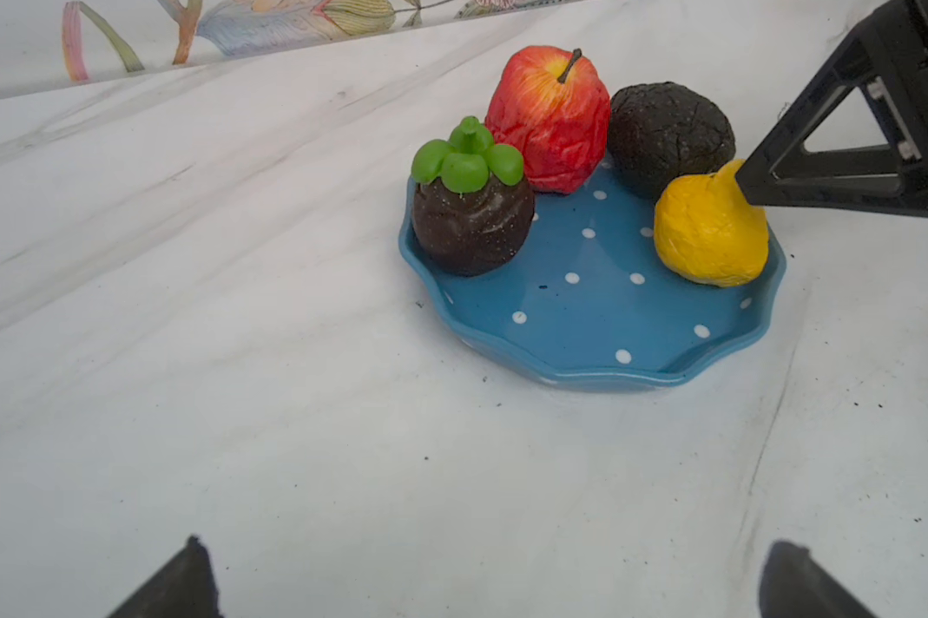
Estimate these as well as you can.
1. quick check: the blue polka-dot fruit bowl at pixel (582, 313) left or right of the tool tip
Right, that's it.
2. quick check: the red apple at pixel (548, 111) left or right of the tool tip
Right, that's it.
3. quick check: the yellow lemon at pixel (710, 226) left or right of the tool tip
Right, that's it.
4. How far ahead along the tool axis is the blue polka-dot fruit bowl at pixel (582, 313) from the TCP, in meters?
0.174m or so.
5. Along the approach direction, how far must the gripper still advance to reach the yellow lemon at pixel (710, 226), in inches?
6.9in forward.
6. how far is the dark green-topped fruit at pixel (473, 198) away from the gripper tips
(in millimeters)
approx 178mm
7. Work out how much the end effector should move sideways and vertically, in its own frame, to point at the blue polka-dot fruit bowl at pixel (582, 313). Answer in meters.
Go 0.044m right and 0.065m down.
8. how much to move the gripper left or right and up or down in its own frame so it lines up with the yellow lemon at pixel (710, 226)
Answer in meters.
The gripper should go 0.098m right and 0.023m down.
